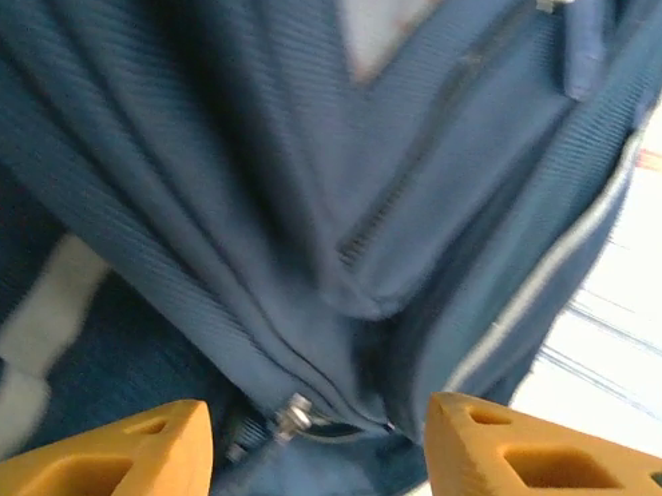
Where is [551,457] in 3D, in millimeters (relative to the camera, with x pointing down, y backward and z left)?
(29, -74, -30)

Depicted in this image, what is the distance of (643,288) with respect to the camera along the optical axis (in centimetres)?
69.1

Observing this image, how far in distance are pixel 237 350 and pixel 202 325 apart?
1.3 centimetres

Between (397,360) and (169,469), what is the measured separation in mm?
102

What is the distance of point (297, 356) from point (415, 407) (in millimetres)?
59

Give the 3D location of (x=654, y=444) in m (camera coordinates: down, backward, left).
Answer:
(0.244, -0.668, -0.402)

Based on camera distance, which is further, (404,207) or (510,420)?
(404,207)

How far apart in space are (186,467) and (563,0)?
129mm

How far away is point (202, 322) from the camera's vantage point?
108 mm

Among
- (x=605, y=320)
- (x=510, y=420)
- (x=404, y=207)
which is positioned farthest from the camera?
(x=605, y=320)

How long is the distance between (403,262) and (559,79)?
0.216 ft

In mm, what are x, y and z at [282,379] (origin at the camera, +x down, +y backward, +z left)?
(34, -137, 13)

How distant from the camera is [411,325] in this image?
156mm

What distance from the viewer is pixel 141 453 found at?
0.236ft

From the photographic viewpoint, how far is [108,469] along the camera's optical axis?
7.3 centimetres

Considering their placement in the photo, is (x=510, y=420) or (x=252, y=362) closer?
(x=510, y=420)

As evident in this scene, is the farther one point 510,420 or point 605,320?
point 605,320

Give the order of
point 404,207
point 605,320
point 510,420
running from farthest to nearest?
1. point 605,320
2. point 404,207
3. point 510,420

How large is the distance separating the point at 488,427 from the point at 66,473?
6.0 cm

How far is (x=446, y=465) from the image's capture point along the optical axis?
0.082 m

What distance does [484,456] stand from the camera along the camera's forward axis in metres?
0.070

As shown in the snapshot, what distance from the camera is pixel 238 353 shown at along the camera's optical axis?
0.120m

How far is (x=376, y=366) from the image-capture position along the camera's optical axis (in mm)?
169
